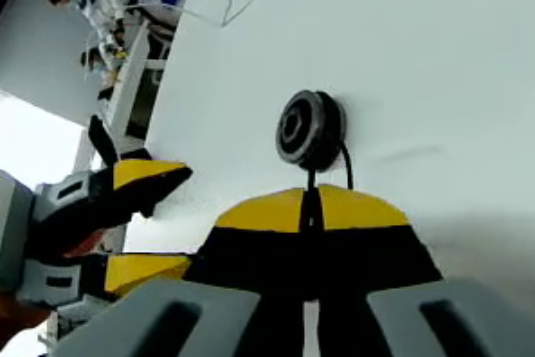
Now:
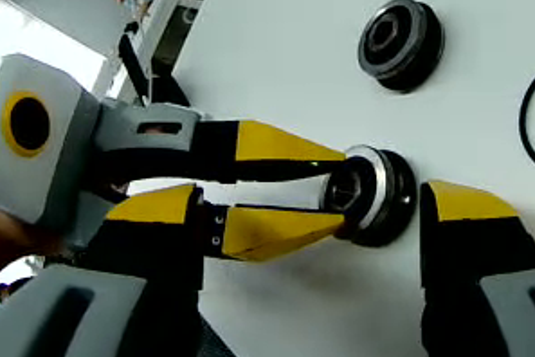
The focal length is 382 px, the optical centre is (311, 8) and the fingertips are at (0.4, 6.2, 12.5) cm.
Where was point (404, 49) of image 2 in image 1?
[308, 138]
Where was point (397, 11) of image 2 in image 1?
[300, 105]
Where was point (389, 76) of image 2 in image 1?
[299, 163]
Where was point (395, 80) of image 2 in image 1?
[305, 165]
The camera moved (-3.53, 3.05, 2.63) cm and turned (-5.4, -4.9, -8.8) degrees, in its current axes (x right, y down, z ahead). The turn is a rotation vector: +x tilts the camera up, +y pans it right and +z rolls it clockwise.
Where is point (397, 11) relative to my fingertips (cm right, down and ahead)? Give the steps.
In image 1: (300, 105)
Lens distortion: small
With the camera's turn undone = (300, 105) rotated by (5.4, 4.9, 8.8) degrees = (321, 67)
Shift in x = 321 - 397 = -76 px
Pixels from centre = 321 - 311 = 10 px
Depth = (focal length * move right - pixels from centre * move ahead) / shift = (382 * (-3.53) - 10 * 2.63) / (-76) = (-1348.46 - 26.3) / (-76) = -1374.76 / (-76) = 18.1 cm
Right of the camera = (x - centre x) * depth / focal length = (397 - 311) * 18.1 / 382 = 4.1 cm
Down from the camera = (y - centre y) * depth / focal length = (11 - 8) * 18.1 / 382 = 0.1 cm
From the fingertips = (right, down, depth) - fingertips = (4.1, 0.1, 18.1) - (0.4, 6.2, 12.5) = (3.7, -6.1, 5.6) cm
Is that point where the fingertips would close? no
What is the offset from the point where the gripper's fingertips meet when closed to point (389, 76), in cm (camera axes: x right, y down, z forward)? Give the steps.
In image 1: (299, 163)
Lens distortion: small
With the camera's turn undone = (299, 163) rotated by (5.4, 4.9, 8.8) degrees = (311, 121)
Shift in x = 311 - 389 = -78 px
Pixels from centre = 311 - 311 = 0 px
Depth = (focal length * move right - pixels from centre * move ahead) / shift = (382 * (-3.53) - 0 * 2.63) / (-78) = (-1348.46 - 0) / (-78) = -1348.46 / (-78) = 17.3 cm
Right of the camera = (x - centre x) * depth / focal length = (389 - 311) * 17.3 / 382 = 3.5 cm
Down from the camera = (y - centre y) * depth / focal length = (76 - 8) * 17.3 / 382 = 3.1 cm
From the fingertips = (right, down, depth) - fingertips = (3.5, 3.1, 17.3) - (0.4, 6.2, 12.5) = (3.1, -3.1, 4.8) cm
Is that point where the fingertips would close? no
